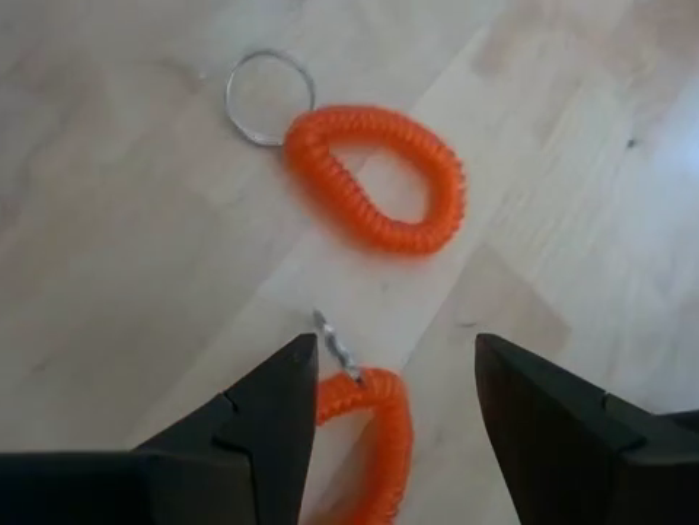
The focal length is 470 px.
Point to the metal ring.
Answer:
(264, 96)

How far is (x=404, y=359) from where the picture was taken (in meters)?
0.14

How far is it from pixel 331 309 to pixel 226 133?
0.06 m

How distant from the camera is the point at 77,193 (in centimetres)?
11.1

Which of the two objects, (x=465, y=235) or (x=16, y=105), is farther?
(x=465, y=235)

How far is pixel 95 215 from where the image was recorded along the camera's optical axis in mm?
112

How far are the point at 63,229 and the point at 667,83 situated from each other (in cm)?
25.8

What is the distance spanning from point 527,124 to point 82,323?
160mm

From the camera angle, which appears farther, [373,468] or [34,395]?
[373,468]

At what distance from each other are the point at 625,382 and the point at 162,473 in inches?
7.15

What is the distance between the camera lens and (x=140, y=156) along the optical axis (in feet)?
0.39

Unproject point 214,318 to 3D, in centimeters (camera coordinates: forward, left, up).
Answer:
(11.8, 3.4, -1.4)

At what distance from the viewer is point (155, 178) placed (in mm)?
119

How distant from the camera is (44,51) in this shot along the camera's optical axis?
0.11 meters

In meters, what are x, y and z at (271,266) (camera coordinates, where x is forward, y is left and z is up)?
(0.127, 0.021, -0.001)

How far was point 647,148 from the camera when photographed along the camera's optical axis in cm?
20.6

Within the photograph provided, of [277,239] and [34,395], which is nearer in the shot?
[34,395]

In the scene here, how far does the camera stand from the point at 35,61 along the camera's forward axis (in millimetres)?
113
